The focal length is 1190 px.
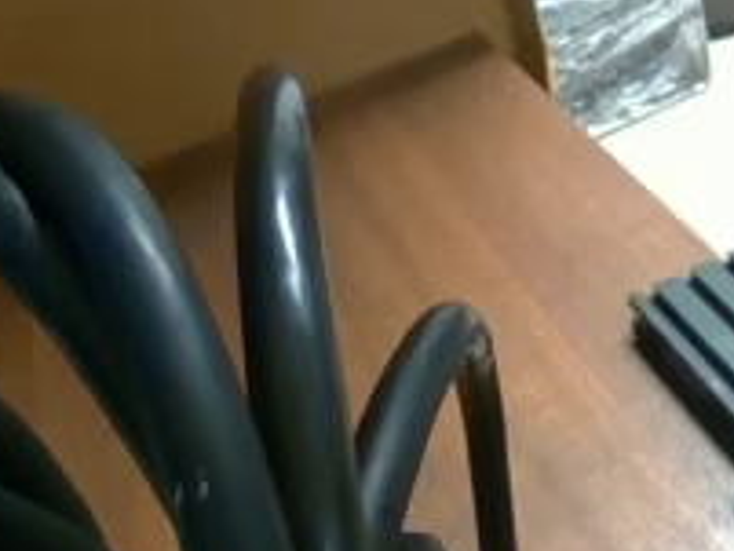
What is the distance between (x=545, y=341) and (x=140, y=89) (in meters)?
0.370

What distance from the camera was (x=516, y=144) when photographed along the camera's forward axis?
0.741 metres

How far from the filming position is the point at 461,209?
70.5 cm

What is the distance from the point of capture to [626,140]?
7.174 ft

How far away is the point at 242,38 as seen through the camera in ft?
2.689

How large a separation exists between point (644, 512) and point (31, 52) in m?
0.507

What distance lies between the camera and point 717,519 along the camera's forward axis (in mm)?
487

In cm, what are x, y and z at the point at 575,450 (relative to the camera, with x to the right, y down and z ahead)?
(9.2, 7.7, 53.7)

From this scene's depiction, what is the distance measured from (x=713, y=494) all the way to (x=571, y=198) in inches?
9.13

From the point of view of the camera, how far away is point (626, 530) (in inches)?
19.55

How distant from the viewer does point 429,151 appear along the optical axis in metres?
0.766

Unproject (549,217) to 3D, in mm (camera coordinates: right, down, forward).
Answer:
(103, -34, 674)

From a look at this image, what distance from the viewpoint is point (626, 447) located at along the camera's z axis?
531 millimetres

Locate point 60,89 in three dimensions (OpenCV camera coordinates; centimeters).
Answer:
(-21.0, -12.9, 80.4)

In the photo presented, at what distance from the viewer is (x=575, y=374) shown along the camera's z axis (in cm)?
57.3
